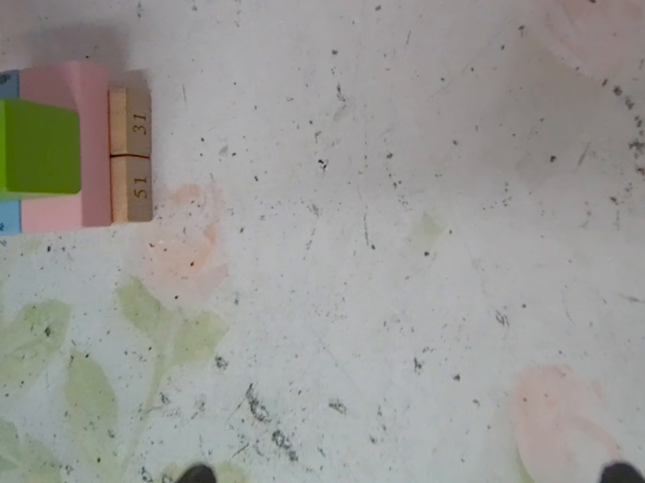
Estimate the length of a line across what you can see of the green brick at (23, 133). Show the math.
Physical size ≈ 2.9 cm
Opposite edges: (22, 101), (25, 193)
Size in the image = √((25 - 22)² + (193 - 101)²) = 92 px
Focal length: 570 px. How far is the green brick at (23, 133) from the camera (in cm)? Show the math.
Distance from the camera = focal length × physical size / size in the image = 570 × 2.9 / 92 = 18.0 cm
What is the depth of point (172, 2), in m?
0.240
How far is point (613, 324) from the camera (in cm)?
18.9
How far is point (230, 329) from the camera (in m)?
0.226
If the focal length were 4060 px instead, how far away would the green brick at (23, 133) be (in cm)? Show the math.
Distance from the camera = focal length × physical size / size in the image = 4060 × 2.9 / 92 = 128.0 cm
